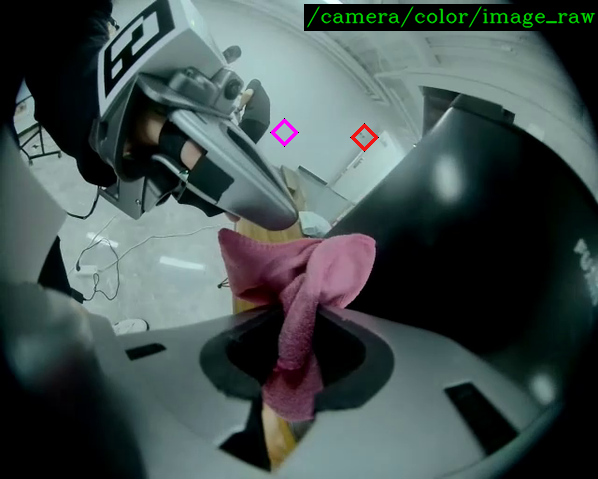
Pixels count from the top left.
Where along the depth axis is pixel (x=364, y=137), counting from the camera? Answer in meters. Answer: 2.67
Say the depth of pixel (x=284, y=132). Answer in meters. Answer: 2.44
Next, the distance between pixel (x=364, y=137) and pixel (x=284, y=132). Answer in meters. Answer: 1.84
